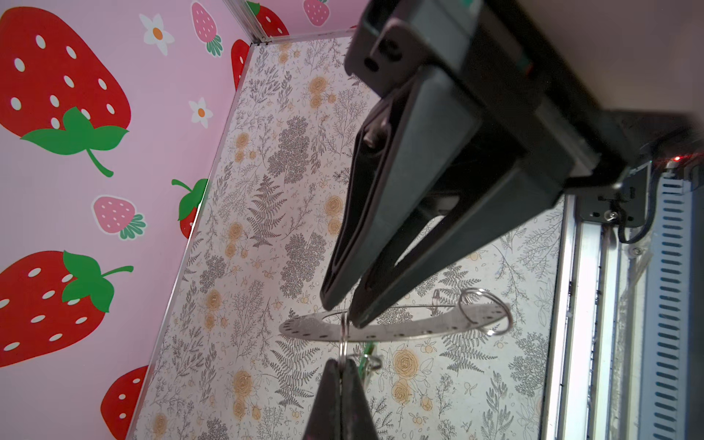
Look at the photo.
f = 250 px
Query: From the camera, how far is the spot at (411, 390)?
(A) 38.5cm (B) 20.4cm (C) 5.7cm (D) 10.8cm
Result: A
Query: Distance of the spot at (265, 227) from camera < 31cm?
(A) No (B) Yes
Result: A
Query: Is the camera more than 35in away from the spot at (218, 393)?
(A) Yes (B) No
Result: B
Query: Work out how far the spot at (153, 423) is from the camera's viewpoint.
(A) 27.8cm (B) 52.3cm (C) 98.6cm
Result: B
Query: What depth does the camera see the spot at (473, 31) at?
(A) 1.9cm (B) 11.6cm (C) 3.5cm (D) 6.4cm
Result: D
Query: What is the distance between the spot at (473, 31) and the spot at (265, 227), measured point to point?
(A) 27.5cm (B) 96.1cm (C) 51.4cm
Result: C
